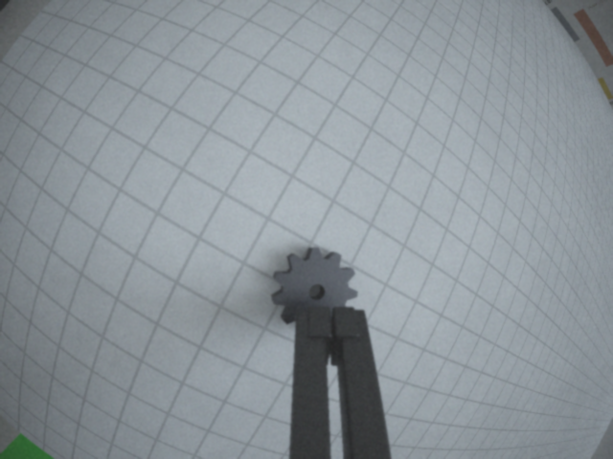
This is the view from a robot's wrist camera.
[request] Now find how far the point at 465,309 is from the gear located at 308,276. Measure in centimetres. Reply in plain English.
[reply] About 10.2 cm apart.
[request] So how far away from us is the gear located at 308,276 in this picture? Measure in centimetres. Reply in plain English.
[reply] 11.3 cm or so.
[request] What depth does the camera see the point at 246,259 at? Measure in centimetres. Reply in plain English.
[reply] I'd say 11.5 cm.
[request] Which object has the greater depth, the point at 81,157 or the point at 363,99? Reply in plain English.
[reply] The point at 363,99 lies farther out.
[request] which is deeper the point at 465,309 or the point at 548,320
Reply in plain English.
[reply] The point at 548,320, it's more distant.
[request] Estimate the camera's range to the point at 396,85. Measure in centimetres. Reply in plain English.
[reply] 13.6 cm or so.
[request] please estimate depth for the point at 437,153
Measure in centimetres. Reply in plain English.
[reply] The point at 437,153 sits about 14.0 cm away.
